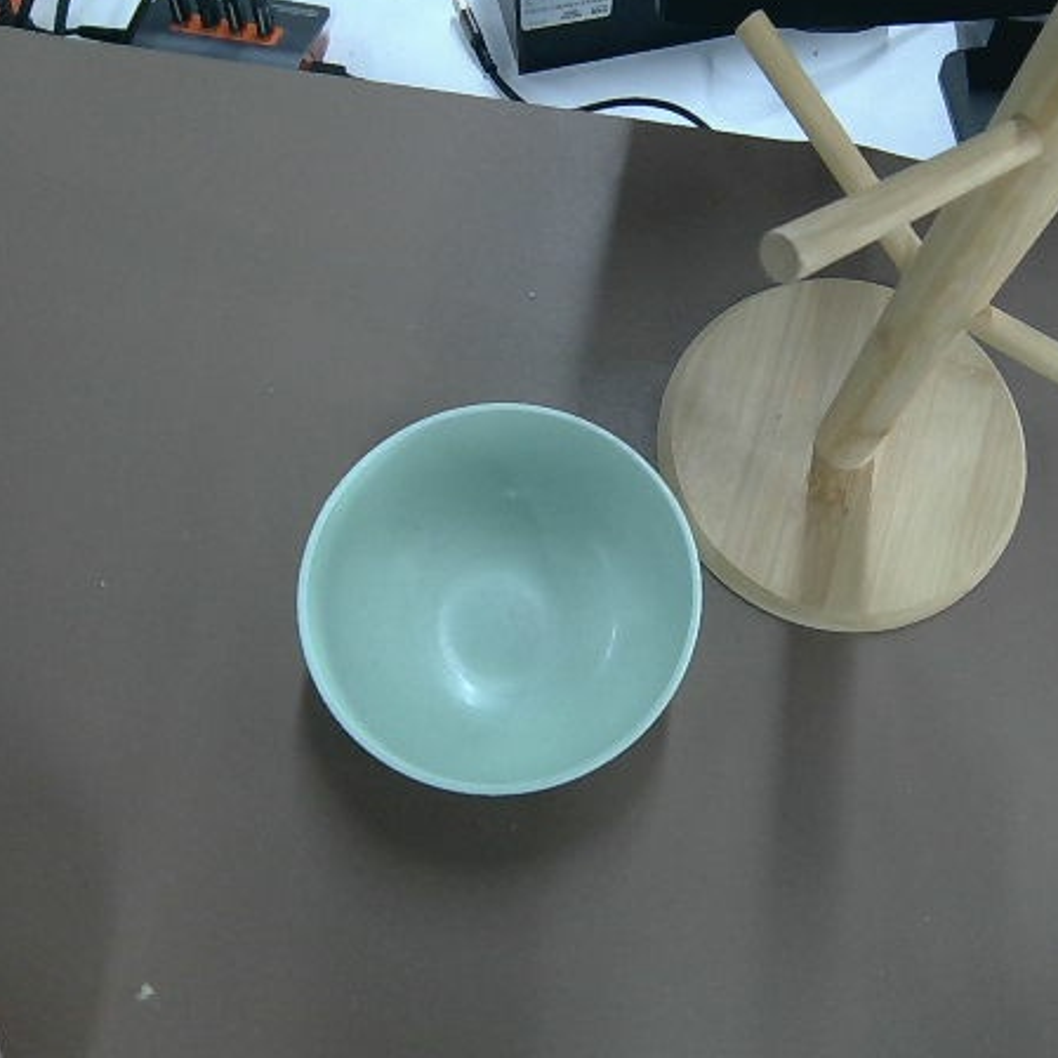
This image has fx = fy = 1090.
the green bowl, width
Answer:
13.4 cm
Tell me how far into the scene the green bowl sits, measured from the camera.
Answer:
41.3 cm
Distance between the green bowl at column 498, row 592 and the wooden stand at column 849, row 481 please
Answer:
14.4 cm
